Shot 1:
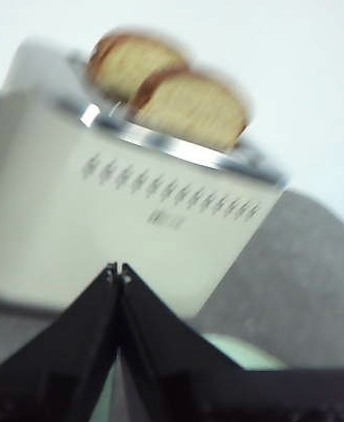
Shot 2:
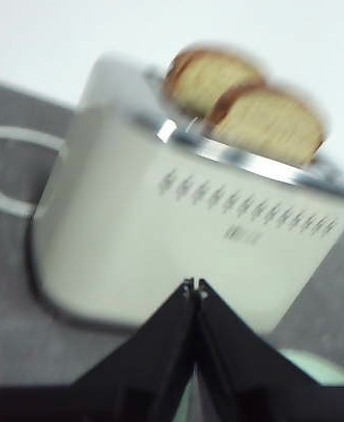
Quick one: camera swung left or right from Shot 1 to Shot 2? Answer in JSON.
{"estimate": "left"}
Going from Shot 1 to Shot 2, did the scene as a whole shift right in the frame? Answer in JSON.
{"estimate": "yes"}
